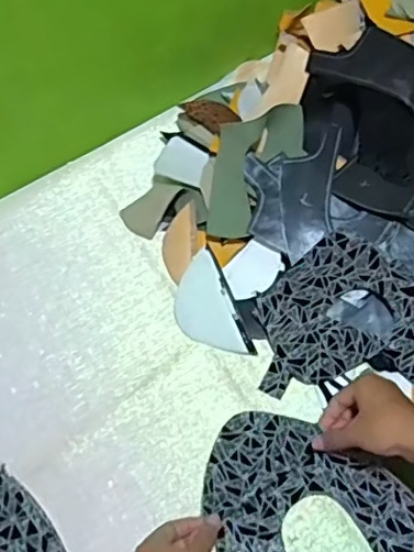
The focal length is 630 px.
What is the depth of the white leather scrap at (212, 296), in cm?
67.9
